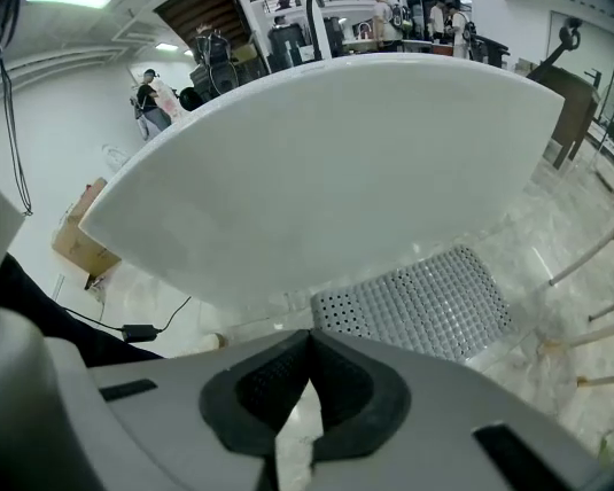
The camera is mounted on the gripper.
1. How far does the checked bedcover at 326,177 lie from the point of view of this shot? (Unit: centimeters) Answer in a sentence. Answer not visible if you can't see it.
not visible
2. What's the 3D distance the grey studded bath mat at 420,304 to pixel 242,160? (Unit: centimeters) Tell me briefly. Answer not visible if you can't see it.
61.7 centimetres or so.
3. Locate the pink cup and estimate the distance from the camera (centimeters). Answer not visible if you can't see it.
not visible
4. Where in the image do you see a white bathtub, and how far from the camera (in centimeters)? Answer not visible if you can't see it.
340,150, 23.3 centimetres
